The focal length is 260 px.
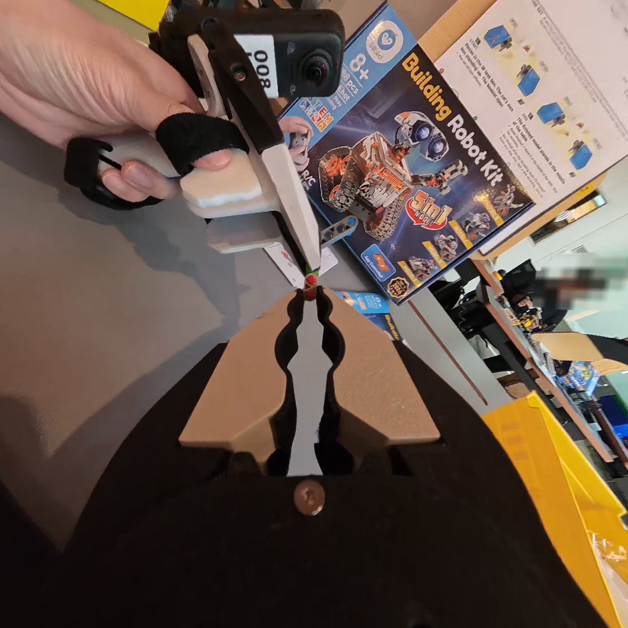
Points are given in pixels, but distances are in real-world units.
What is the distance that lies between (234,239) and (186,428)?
0.13m

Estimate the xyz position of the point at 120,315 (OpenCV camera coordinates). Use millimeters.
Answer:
(-117, 1, 159)

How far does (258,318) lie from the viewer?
10.8cm

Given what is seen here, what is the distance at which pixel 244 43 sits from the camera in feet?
0.56

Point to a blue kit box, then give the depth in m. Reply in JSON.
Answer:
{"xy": [408, 176], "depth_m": 0.359}

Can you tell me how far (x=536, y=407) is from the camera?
1.173ft

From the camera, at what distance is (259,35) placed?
16.7 centimetres

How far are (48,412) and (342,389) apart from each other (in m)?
0.14

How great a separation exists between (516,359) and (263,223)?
1.97m

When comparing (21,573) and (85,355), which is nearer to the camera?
(21,573)

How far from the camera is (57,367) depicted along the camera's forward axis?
0.423 ft

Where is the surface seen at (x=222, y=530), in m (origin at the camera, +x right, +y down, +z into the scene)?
(-0.016, 0.038, 0.046)

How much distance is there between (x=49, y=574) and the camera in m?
0.09

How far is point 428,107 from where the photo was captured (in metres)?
0.34

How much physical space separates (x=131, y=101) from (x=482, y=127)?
18.73 inches

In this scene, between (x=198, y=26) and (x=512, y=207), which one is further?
(x=512, y=207)

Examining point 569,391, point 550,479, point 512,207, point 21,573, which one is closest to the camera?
point 21,573

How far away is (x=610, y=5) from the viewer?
362mm
